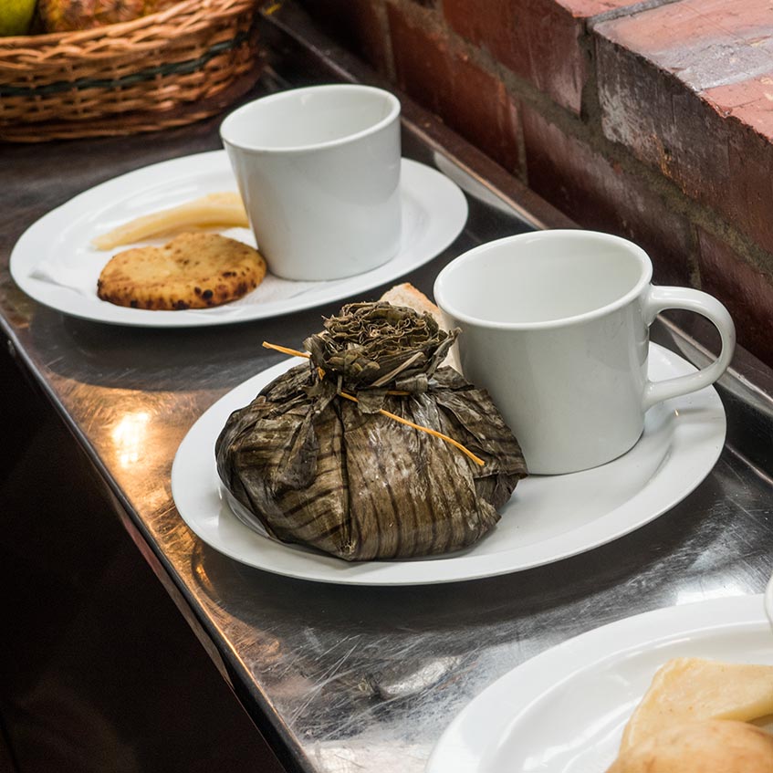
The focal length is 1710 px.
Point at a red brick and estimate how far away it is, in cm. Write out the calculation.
Pixel: (605, 196)
Edges: (521, 116), (689, 267)
Size in pixels = sqrt((689 - 521)**2 + (267 - 116)**2) = 226 px
True size ~ 12.7 cm
Distance from the camera = focal length * true size / size in pixels = 1710 * 12.7 / 226 = 96.1 cm
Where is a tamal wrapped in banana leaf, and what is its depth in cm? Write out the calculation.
Pixel: (371, 450)
Edges: (218, 442), (519, 447)
Size in pixels = sqrt((519 - 218)**2 + (447 - 442)**2) = 301 px
True size ~ 12.8 cm
Distance from the camera = focal length * true size / size in pixels = 1710 * 12.8 / 301 = 72.7 cm
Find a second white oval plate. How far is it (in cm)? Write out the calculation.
Pixel: (523, 517)
Edges: (190, 527), (710, 467)
Size in pixels = sqrt((710 - 190)**2 + (527 - 467)**2) = 523 px
True size ~ 22.9 cm
Distance from the camera = focal length * true size / size in pixels = 1710 * 22.9 / 523 = 74.9 cm
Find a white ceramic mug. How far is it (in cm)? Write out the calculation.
Pixel: (569, 339)
Edges: (454, 260), (662, 400)
Size in pixels = sqrt((662 - 454)**2 + (400 - 260)**2) = 251 px
True size ~ 11.2 cm
Distance from the camera = focal length * true size / size in pixels = 1710 * 11.2 / 251 = 76.3 cm
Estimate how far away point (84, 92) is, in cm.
121.7
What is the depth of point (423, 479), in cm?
71.9
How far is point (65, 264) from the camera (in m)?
1.027
